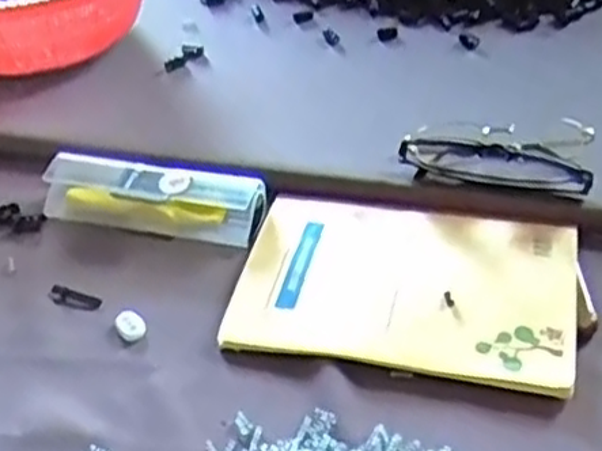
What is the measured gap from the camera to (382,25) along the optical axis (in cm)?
79.7

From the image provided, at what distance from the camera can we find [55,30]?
0.704 meters

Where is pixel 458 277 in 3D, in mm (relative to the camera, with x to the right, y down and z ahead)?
(99, 33, 528)

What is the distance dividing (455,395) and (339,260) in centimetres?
12.5

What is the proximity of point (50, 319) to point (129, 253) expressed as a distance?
0.071m

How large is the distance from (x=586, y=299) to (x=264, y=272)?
20.3cm

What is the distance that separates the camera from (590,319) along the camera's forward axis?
1.643ft

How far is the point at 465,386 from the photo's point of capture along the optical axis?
1.574ft

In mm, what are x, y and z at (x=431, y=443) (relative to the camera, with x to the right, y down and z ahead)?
(70, 117, 450)

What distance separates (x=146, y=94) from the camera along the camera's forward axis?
743mm

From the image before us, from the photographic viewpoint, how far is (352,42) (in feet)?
2.554

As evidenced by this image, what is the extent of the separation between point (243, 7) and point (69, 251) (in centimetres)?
35.3

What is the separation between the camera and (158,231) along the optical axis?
0.603 meters

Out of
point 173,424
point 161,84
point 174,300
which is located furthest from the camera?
point 161,84

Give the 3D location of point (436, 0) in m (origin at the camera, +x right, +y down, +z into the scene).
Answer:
(0.128, -0.212, 0.792)

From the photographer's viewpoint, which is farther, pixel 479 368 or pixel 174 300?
pixel 174 300

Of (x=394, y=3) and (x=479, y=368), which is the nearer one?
(x=479, y=368)

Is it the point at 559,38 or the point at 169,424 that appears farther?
the point at 559,38

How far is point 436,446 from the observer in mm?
449

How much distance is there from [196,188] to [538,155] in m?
0.237

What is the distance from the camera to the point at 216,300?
0.544 metres

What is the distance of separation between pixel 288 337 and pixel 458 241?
0.444 ft

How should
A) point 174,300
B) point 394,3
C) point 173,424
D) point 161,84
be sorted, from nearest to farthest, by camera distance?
point 173,424 → point 174,300 → point 161,84 → point 394,3
